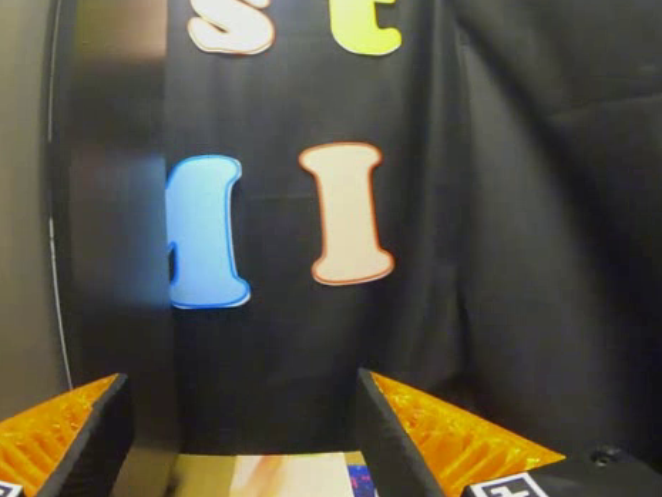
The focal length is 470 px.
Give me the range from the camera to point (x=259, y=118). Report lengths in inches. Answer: 31.7
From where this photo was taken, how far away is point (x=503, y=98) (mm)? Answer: 786
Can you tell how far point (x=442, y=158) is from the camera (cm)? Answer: 92.0
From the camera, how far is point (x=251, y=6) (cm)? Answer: 79.5
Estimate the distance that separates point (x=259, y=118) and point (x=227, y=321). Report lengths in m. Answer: 0.431
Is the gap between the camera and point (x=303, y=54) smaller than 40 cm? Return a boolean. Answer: False
